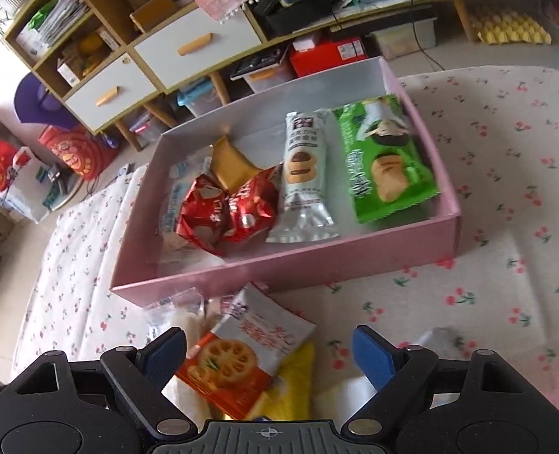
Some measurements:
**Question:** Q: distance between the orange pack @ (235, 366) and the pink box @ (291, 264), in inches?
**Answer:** About 2.7in

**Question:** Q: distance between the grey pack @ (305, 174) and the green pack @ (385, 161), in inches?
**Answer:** About 2.4in

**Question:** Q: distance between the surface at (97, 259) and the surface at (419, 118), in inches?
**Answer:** About 14.4in

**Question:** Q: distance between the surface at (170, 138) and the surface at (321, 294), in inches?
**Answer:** About 9.8in

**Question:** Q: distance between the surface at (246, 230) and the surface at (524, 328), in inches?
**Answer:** About 7.7in

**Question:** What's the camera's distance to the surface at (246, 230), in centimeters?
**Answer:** About 23.4cm

